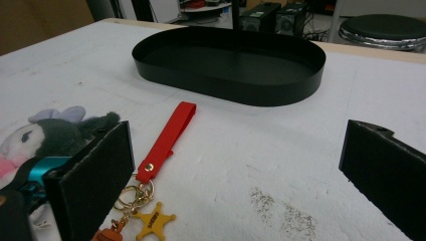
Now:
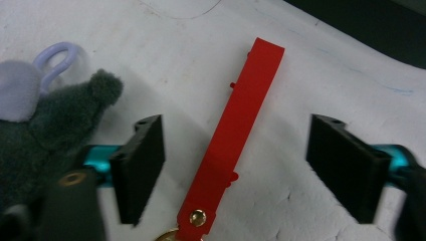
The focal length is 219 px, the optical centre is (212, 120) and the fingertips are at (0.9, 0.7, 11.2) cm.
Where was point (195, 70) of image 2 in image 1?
[156, 120]
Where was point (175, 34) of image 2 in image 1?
[148, 109]
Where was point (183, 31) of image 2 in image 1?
[151, 108]
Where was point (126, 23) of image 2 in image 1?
[124, 108]
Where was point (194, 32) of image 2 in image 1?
[157, 107]
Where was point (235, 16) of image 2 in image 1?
[177, 100]
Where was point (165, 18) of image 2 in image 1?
[143, 104]
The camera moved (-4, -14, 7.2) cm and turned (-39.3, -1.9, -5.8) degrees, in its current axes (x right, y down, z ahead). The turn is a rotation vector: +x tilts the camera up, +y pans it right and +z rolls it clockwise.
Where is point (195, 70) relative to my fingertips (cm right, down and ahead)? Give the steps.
In image 1: (156, 120)
Lens distortion: small
With the camera's turn undone = (156, 120) rotated by (39.3, 1.9, 5.8) degrees = (158, -66)
Shift in y = -66 − 70 = -136 px
Pixels from centre = -66 − 120 = -186 px
Depth = (focal length × move down − pixels from centre × move ahead) ÷ shift = (219 × (-14) − (-186) × 7.2) ÷ (-136) = (-3066 − (-1339.2)) ÷ (-136) = -1726.8 ÷ (-136) = 12.7 cm
Right of the camera = (x − centre x) × depth ÷ focal length = (195 − 212) × 12.7 ÷ 219 = -1.0 cm
Down from the camera = (y − centre y) × depth ÷ focal length = (70 − 120) × 12.7 ÷ 219 = -2.9 cm
From the fingertips = (right, down, depth) − fingertips = (-1.0, -2.9, 12.7) − (0.9, 0.7, 11.2) = (-1.9, -3.6, 1.5) cm
Would the fingertips close on that exact spot? no
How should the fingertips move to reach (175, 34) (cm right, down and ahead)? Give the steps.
In image 1: (148, 109)
Lens distortion: small
With the camera's turn undone = (148, 109) rotated by (39.3, 1.9, 5.8) degrees = (146, -87)
Shift in y = -87 − 34 = -121 px
Pixels from centre = -87 − 120 = -207 px
Depth = (focal length × move down − pixels from centre × move ahead) ÷ shift = (219 × (-14) − (-207) × 7.2) ÷ (-121) = (-3066 − (-1490.4)) ÷ (-121) = -1575.6 ÷ (-121) = 13.0 cm
Right of the camera = (x − centre x) × depth ÷ focal length = (175 − 212) × 13.0 ÷ 219 = -2.2 cm
Down from the camera = (y − centre y) × depth ÷ focal length = (34 − 120) × 13.0 ÷ 219 = -5.1 cm
From the fingertips = (right, down, depth) − fingertips = (-2.2, -5.1, 13.0) − (0.9, 0.7, 11.2) = (-3.1, -5.8, 1.8) cm
Would the fingertips close on that exact spot? no
